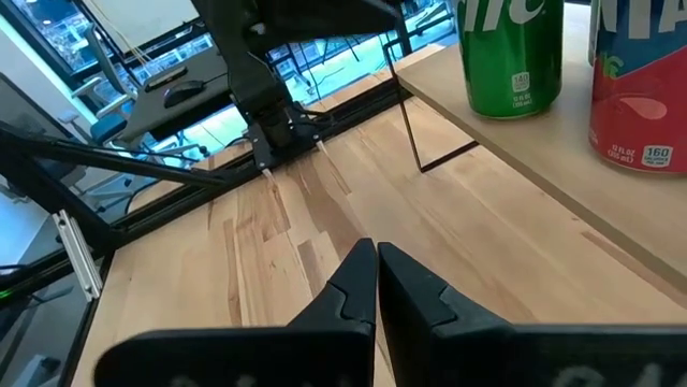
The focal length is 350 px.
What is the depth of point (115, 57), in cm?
266.5
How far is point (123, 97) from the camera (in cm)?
248.9
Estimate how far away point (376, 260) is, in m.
0.09
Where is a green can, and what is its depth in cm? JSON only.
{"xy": [509, 28], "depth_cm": 21.1}
